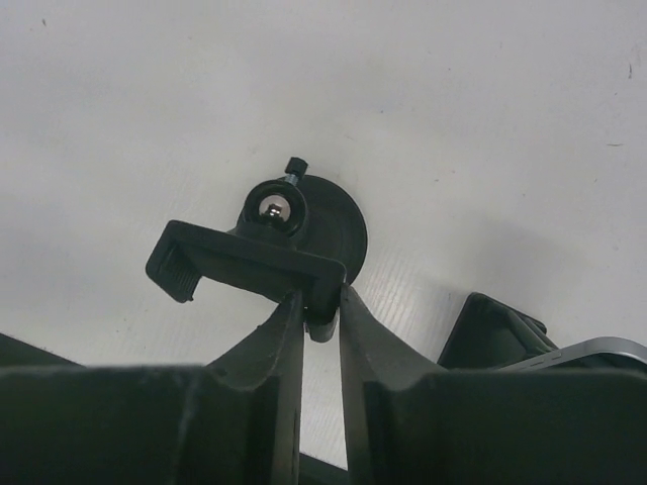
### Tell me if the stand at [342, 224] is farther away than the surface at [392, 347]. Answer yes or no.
yes

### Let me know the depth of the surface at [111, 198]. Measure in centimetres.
34.7 cm

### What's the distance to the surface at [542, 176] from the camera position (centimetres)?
34.4 cm

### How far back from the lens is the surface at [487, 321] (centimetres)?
32.7 cm

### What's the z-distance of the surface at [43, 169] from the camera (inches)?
13.8 in

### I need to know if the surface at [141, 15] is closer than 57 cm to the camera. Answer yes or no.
yes

